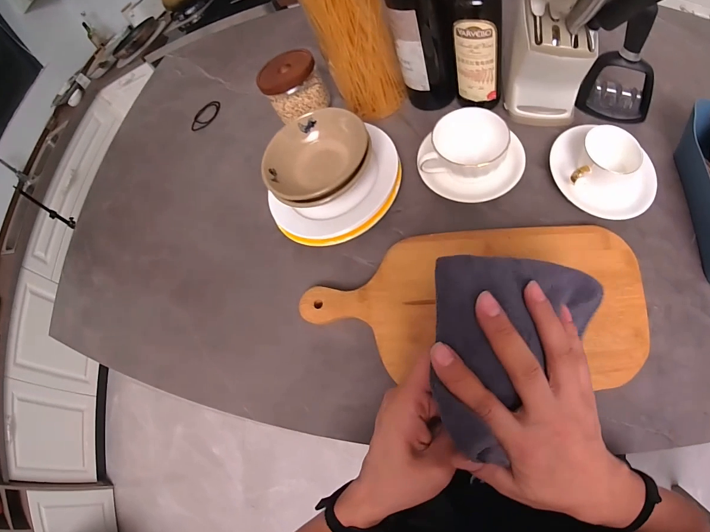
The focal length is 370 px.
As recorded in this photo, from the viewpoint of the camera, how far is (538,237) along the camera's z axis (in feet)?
1.20

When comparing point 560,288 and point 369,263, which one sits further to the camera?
point 369,263

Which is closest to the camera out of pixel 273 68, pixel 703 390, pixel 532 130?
pixel 703 390

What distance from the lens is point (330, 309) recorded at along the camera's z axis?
41.4cm

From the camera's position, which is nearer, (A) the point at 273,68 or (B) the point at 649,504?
(B) the point at 649,504

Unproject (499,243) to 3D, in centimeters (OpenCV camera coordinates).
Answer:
(15.7, -2.5, 37.7)

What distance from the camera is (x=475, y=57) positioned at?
37.1 centimetres

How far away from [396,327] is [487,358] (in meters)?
0.17

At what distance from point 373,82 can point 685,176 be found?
445 mm

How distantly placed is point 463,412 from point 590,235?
0.27 m

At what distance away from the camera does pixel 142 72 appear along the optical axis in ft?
4.50

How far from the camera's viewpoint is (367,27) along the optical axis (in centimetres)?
38.3

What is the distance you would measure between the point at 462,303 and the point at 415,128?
1.099 ft

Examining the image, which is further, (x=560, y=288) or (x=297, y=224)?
(x=297, y=224)

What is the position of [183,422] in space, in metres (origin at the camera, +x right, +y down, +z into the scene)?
(-0.851, 0.711, 1.495)

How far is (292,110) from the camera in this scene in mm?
507

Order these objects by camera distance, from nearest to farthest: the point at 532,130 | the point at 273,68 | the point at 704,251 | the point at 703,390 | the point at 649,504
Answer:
1. the point at 649,504
2. the point at 703,390
3. the point at 704,251
4. the point at 532,130
5. the point at 273,68

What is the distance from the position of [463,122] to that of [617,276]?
9.79 inches

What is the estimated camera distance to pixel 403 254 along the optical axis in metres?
0.42

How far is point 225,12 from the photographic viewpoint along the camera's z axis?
1.25m

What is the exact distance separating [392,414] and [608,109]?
48.5 centimetres

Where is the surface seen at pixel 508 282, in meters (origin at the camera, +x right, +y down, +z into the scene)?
(0.101, 0.011, 0.228)

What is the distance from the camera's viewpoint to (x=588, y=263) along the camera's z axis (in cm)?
32.7
